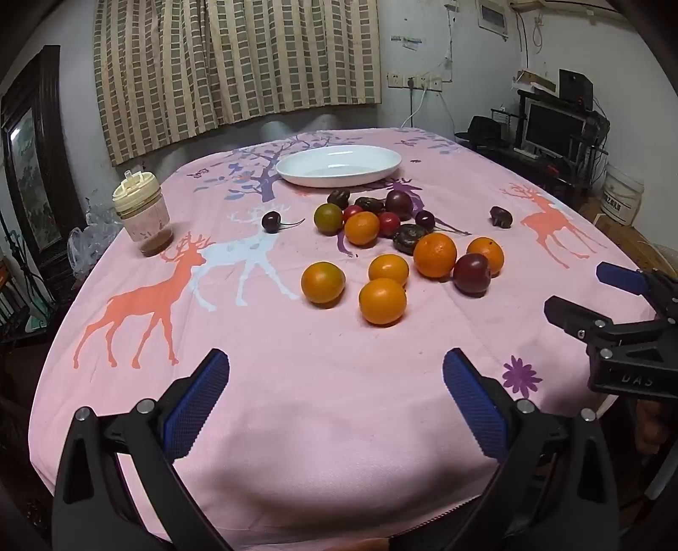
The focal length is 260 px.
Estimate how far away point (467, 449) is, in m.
0.119
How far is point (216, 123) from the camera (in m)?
0.884
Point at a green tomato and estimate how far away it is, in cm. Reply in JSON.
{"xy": [328, 217], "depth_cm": 31.5}
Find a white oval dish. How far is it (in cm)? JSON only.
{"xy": [335, 165], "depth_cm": 54.3}
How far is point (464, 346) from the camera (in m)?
0.178
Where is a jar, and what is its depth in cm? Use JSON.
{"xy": [140, 205], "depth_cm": 28.5}
